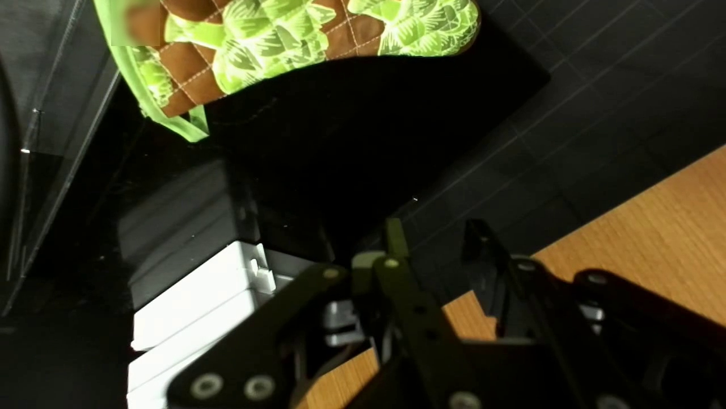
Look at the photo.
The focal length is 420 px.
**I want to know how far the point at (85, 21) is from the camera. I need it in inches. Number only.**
18.2

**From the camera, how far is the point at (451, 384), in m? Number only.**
0.072

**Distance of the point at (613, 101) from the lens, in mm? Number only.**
500

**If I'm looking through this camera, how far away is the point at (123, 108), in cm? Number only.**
29.5

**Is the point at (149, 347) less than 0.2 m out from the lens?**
no

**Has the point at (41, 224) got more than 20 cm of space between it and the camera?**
yes

